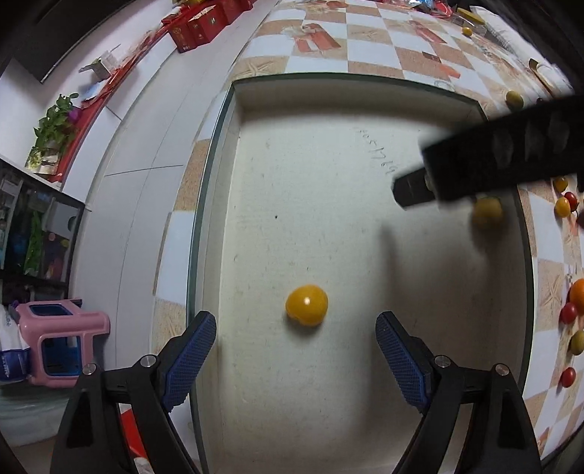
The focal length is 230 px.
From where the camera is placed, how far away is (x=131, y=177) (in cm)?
92.6

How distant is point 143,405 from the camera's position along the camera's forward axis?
1.72 inches

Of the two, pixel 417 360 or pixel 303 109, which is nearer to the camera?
pixel 417 360

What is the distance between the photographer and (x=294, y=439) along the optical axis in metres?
0.106

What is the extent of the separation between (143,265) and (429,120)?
0.984m

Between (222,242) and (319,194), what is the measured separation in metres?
0.069

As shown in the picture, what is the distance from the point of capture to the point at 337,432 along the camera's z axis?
104 mm

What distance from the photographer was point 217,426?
10.7cm

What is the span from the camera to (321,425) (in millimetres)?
107

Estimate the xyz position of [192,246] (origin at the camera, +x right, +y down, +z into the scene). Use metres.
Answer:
(-0.052, 0.004, 0.113)

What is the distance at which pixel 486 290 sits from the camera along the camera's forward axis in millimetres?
115

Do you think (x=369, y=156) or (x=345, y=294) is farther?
(x=369, y=156)

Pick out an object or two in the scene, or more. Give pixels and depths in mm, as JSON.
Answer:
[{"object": "tray", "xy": [234, 119], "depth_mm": 155}, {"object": "yellow tomato", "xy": [306, 305], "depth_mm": 112}]

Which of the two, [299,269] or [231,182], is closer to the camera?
[299,269]

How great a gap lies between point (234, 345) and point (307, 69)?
9.92 inches

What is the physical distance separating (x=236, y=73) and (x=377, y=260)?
9.04 inches

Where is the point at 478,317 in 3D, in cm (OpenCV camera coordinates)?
(12.8, 5.3, 11.1)

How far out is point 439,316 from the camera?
4.58 inches
